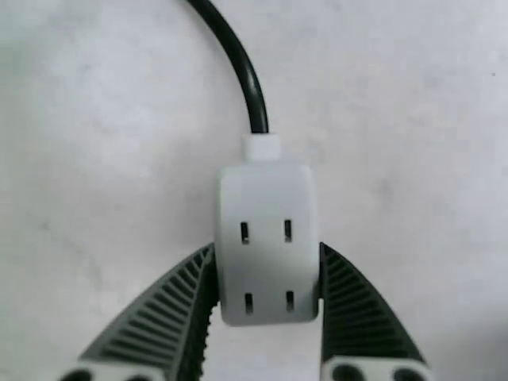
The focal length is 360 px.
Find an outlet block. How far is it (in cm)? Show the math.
Position in the image: (266, 199)
Endpoints: (260, 162), (273, 324)
Size in pixels = √((273 − 260)² + (324 − 162)²) = 163 px
True size ≈ 5.0 cm
Depth = focal length × true size ÷ size in pixels = 360 × 5.0 ÷ 163 = 11.0 cm
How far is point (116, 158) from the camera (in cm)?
13.4
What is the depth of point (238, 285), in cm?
10.9
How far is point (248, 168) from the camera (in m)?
0.106
